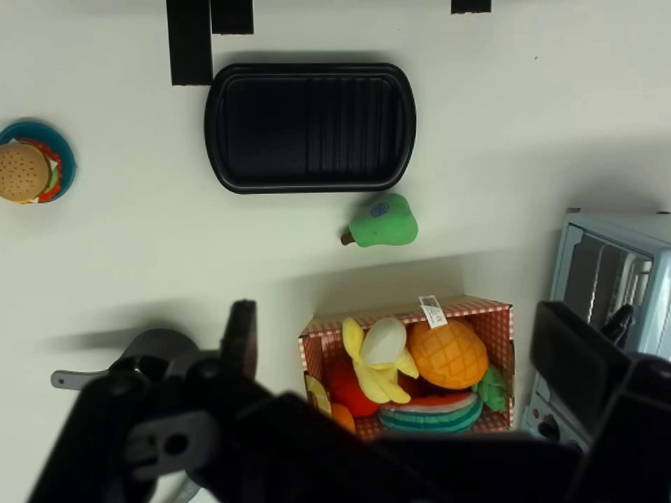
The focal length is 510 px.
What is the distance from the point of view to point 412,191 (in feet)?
2.28

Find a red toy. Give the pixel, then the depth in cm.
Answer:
(348, 399), 66.9 cm

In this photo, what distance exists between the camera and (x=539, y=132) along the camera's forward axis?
2.294 feet

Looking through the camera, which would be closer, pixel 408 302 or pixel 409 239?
pixel 409 239

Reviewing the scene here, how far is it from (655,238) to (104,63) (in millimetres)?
656

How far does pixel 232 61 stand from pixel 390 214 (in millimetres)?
268

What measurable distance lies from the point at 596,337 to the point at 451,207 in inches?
23.12

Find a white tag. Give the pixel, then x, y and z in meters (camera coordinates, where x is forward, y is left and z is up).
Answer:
(433, 311), at (0.626, -0.116, -0.072)

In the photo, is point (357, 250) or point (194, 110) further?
point (357, 250)

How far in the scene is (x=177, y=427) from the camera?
0.11 meters

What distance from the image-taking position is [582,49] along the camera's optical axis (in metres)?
0.68

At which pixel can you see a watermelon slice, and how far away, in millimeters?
[431, 416], 659 millimeters

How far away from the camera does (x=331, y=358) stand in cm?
73.0

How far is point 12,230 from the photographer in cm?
62.6

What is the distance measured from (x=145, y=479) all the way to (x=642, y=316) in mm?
581

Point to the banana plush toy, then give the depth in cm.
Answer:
(373,377), 62.0 cm

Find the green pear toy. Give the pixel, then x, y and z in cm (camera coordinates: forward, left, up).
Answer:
(382, 221), at (64.3, -5.7, 3.7)

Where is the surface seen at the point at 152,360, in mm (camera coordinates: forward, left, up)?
(606, 223, -133)

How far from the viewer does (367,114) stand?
64.2cm

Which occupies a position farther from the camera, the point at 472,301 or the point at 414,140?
the point at 472,301

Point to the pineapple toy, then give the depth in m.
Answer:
[449,351], 0.629 m

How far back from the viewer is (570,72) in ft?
2.24

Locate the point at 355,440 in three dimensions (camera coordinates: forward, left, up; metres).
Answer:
(0.087, -0.003, -0.032)
